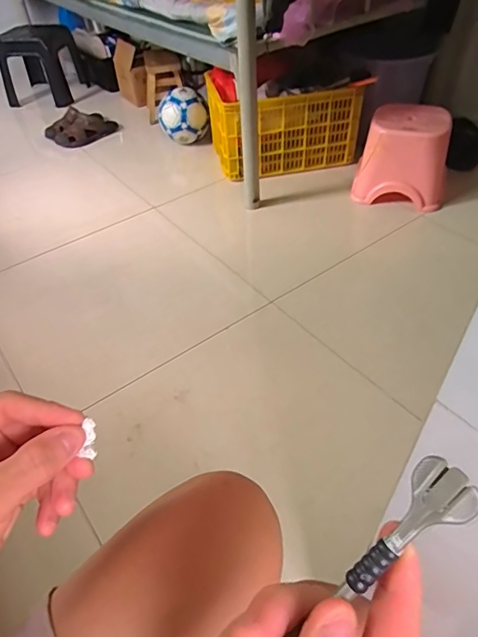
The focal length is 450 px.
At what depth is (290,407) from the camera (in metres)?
0.924

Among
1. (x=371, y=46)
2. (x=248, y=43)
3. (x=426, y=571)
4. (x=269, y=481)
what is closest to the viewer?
(x=426, y=571)

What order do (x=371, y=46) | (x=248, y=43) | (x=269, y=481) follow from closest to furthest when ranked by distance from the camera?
1. (x=269, y=481)
2. (x=248, y=43)
3. (x=371, y=46)

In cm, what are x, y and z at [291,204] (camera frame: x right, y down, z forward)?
(17.2, -37.5, 148.8)

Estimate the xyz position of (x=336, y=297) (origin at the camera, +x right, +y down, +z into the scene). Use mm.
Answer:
(260, -56, 1207)

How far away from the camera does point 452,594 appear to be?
624 millimetres

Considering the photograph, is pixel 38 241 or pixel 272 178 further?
pixel 38 241

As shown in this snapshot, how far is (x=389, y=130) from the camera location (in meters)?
1.322

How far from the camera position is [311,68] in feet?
4.849

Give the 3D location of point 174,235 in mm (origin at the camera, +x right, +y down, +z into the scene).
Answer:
(-196, -253, 1381)

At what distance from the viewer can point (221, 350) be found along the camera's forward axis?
3.332 ft

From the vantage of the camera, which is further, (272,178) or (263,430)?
(272,178)

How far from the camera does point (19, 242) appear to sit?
6.151 feet

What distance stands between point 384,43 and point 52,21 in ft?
5.433

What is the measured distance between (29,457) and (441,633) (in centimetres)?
64.1

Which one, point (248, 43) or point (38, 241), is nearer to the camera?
point (248, 43)

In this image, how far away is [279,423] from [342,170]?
1.058 metres

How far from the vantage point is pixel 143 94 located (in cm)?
204.1

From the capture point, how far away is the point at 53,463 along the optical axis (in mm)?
249

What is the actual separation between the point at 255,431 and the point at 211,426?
0.088 m

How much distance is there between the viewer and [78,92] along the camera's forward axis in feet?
7.751

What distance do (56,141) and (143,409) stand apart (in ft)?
4.581

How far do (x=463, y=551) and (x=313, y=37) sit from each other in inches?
49.52
